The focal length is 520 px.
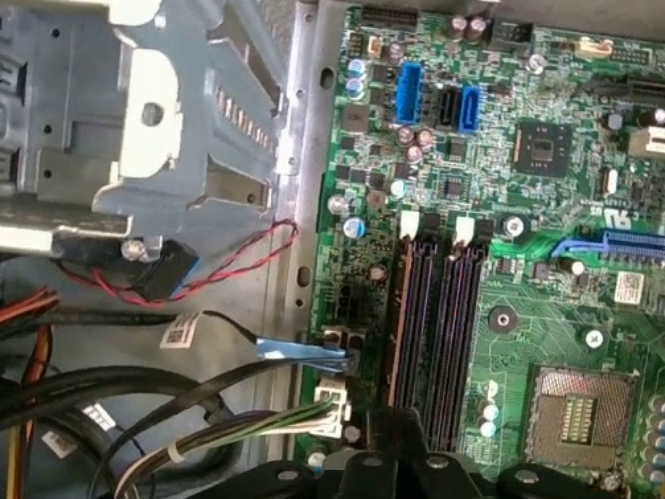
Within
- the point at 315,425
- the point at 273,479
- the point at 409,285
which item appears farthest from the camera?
the point at 409,285

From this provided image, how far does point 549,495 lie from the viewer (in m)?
0.097

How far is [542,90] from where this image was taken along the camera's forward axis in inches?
8.19

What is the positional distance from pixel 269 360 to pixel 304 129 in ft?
0.321

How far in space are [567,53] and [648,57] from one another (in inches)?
1.30

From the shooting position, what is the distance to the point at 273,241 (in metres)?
0.228

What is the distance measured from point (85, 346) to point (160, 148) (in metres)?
0.191

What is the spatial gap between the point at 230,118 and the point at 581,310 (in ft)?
0.533

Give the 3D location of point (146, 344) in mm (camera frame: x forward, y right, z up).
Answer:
(232, -82, -42)

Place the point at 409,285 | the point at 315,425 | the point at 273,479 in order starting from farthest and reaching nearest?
the point at 409,285 > the point at 315,425 > the point at 273,479

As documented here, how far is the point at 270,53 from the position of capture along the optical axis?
6.72 inches

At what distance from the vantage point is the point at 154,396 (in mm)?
231

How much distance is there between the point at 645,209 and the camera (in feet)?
0.686

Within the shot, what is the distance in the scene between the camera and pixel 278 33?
0.595ft

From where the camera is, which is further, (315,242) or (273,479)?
(315,242)

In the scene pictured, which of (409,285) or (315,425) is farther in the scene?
(409,285)

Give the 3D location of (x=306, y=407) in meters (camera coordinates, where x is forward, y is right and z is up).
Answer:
(0.182, -0.009, -0.055)

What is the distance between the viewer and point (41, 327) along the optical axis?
0.219 meters

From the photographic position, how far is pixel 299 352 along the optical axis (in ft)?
0.659

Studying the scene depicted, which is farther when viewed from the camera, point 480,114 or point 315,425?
point 480,114

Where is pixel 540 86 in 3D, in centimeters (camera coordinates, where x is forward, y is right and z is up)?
(20.8, 8.4, 6.6)

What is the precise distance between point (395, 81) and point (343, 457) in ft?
0.485

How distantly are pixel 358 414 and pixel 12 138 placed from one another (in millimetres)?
182
